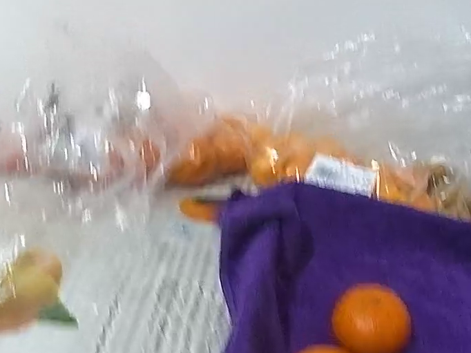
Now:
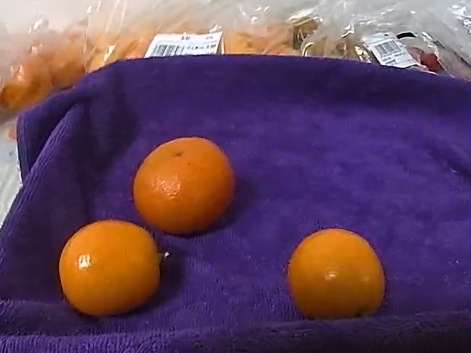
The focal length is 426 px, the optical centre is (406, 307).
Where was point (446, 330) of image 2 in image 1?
out of view
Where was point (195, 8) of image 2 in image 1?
[349, 133]
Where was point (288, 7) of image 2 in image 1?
[428, 153]
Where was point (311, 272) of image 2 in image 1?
out of view
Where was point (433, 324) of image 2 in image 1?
out of view
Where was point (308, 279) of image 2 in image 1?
out of view
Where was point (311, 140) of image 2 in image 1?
[448, 292]
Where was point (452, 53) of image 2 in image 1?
out of view
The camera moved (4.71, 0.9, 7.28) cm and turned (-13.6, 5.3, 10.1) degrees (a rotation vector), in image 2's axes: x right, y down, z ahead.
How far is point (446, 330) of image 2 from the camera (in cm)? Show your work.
Match in image 1: out of view, so can't triangulate
Depth by eye ≈ 11.8 cm
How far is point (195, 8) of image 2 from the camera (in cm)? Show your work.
Match in image 1: (349, 133)
Lens distortion: too large to triangulate
Depth by eye ≈ 23.5 cm
